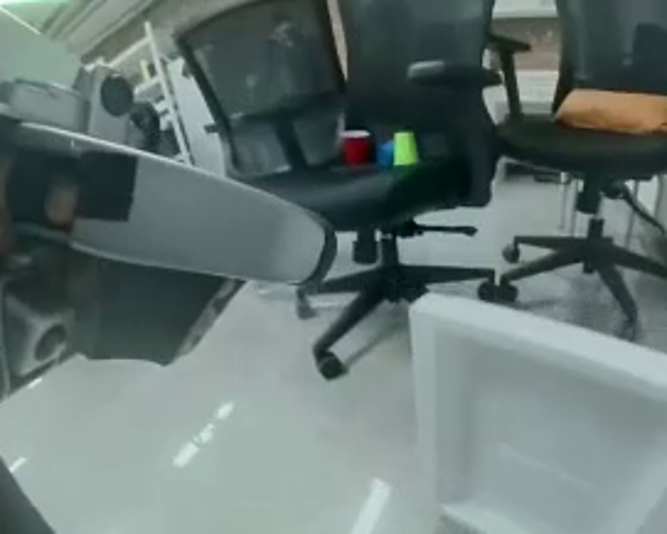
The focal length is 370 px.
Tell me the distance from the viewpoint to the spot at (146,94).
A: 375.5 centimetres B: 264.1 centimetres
A
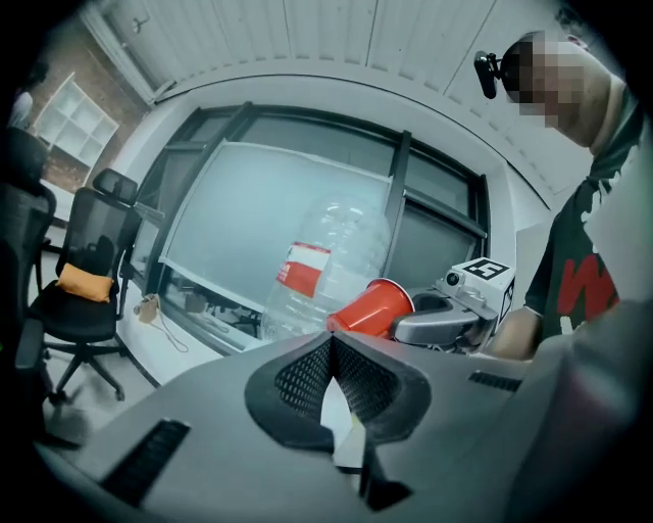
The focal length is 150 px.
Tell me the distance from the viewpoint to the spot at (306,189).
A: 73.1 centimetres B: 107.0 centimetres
B
